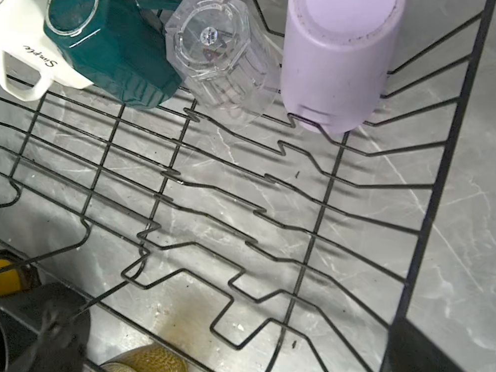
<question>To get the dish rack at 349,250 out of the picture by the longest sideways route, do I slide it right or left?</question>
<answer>left</answer>
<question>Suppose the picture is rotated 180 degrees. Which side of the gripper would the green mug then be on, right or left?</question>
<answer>right</answer>
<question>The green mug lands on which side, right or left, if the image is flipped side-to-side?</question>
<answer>right</answer>
